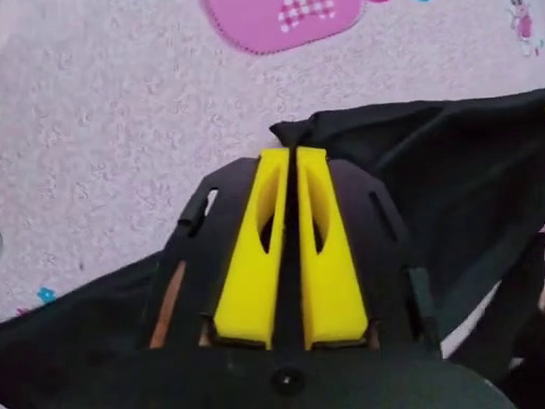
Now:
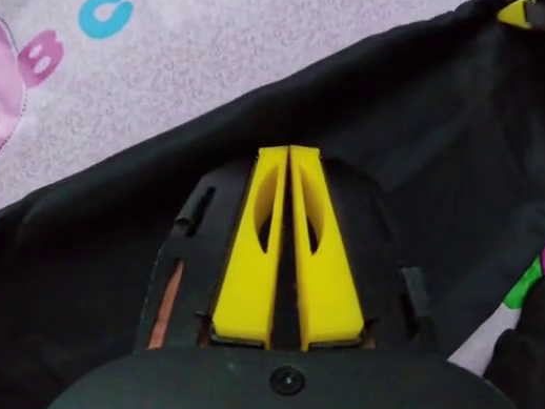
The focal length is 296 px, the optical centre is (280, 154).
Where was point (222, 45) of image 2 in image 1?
[468, 47]
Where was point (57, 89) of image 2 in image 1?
[388, 18]
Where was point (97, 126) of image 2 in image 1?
[412, 61]
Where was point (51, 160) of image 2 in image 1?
[377, 69]
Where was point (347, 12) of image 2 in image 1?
[506, 55]
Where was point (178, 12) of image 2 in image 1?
[453, 13]
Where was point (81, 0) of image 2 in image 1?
out of view
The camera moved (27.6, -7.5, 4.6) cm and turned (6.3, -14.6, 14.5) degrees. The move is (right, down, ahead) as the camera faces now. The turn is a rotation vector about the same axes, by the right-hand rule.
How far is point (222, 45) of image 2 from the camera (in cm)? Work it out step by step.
Same point in image 1: (468, 47)
Lens distortion: too large to triangulate
Depth ~ 18.6 cm
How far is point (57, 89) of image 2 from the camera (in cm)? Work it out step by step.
Same point in image 1: (388, 18)
Lens distortion: too large to triangulate
Depth ~ 17.0 cm
